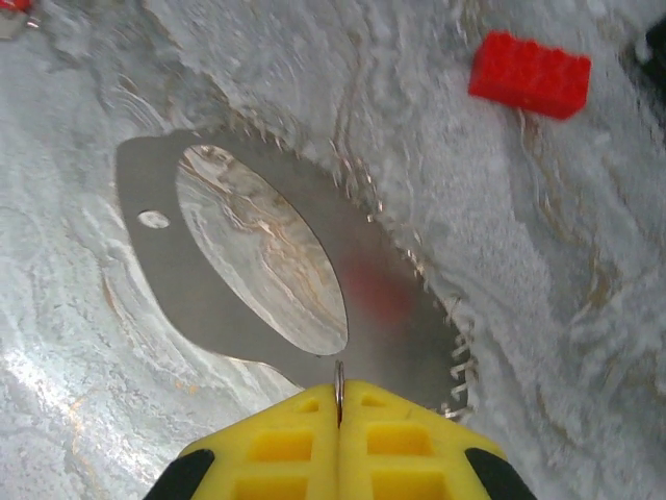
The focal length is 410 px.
the red block major axis length ... 7 cm
distance from camera to the flat metal plate ... 22 cm
3D distance between the flat metal plate at (416, 323) and the red block at (531, 73) ... 16 cm
